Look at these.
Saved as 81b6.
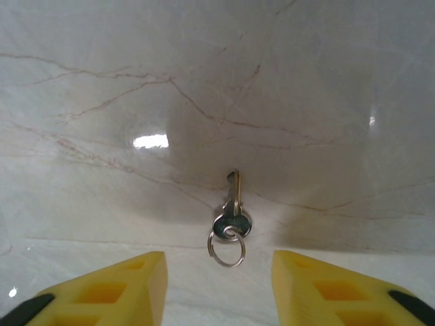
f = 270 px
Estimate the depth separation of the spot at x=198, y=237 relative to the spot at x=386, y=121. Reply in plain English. Along the optical axis, the spot at x=198, y=237 is offset behind the spot at x=386, y=121 by 4.0 centimetres.
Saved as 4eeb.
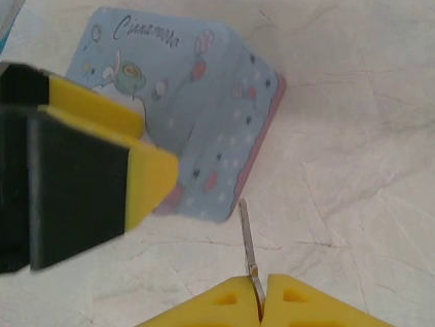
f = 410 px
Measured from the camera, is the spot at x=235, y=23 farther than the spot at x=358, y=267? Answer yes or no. Yes.
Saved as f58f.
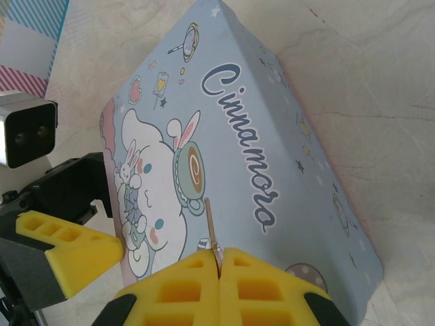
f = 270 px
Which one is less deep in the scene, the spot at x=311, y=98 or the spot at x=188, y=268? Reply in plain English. In the depth comparison of the spot at x=311, y=98 and the spot at x=188, y=268, the closer one is the spot at x=188, y=268.
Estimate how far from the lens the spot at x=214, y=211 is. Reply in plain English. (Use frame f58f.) The camera is separated from the spot at x=214, y=211 by 12.6 centimetres.
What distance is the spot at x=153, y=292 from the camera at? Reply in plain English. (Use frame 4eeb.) The z-distance from the camera to the spot at x=153, y=292 is 33.4 centimetres.
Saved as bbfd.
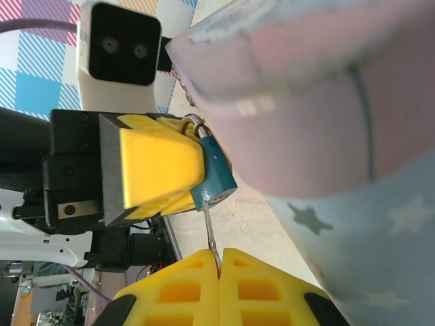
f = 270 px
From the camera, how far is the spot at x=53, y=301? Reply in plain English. The range from the camera to the spot at x=53, y=301 is 408.2 centimetres.
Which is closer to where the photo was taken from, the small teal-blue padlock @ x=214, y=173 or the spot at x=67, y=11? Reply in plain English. Of the small teal-blue padlock @ x=214, y=173 and the spot at x=67, y=11, the shallower in depth is the small teal-blue padlock @ x=214, y=173.
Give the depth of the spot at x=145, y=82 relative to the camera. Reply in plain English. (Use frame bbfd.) In camera coordinates, the spot at x=145, y=82 has a depth of 17.3 centimetres.
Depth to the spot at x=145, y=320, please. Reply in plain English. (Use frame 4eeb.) The distance between the camera and the spot at x=145, y=320 comes out to 33.3 centimetres.
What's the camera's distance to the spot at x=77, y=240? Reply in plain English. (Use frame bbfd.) The spot at x=77, y=240 sits 43.0 centimetres from the camera.
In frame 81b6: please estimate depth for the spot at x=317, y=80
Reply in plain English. The image puts the spot at x=317, y=80 at a depth of 6.4 centimetres.
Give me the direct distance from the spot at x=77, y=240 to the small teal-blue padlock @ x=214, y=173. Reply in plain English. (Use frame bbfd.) A straight line from the spot at x=77, y=240 to the small teal-blue padlock @ x=214, y=173 would be 41.1 centimetres long.
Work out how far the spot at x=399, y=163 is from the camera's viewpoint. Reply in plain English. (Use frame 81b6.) Seen from the camera, the spot at x=399, y=163 lies at a depth of 7.1 centimetres.
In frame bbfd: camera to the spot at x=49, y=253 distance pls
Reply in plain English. The spot at x=49, y=253 appears at a camera distance of 40.7 centimetres.
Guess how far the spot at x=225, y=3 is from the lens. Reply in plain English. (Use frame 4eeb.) In camera coordinates, the spot at x=225, y=3 has a depth of 36.6 centimetres.
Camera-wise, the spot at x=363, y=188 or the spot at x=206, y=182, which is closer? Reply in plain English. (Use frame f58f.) The nearer to the camera, of the spot at x=363, y=188 and the spot at x=206, y=182, is the spot at x=206, y=182.
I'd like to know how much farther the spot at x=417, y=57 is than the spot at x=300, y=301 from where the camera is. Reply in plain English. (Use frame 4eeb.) Along the depth axis, the spot at x=417, y=57 lies beyond the spot at x=300, y=301 by 16.2 centimetres.
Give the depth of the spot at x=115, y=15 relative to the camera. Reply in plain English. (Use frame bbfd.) Measured from the camera, the spot at x=115, y=15 is 14.8 centimetres away.
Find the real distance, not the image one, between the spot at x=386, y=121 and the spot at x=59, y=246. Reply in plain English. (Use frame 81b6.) Going straight from the spot at x=386, y=121 to the spot at x=59, y=246 covers 14.6 centimetres.
